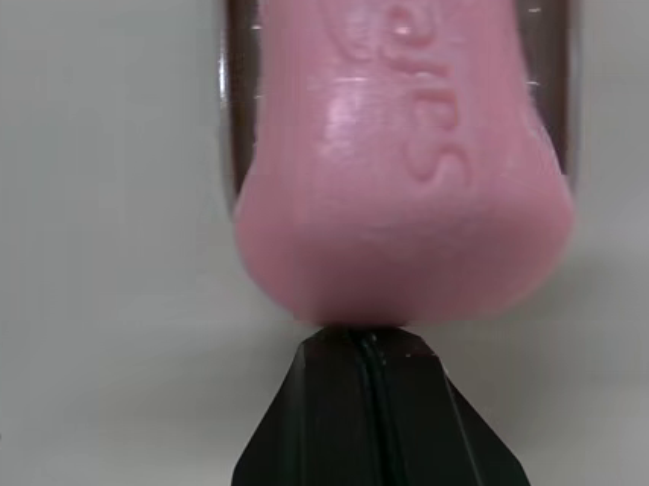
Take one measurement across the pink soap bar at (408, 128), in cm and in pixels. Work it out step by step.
Physical size ≈ 3.7 cm
Edge pixels: (256, 128), (544, 128)
Size in pixels = 544 - 256 = 288 px
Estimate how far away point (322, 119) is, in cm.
7.1
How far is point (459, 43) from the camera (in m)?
0.07
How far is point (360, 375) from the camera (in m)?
0.07
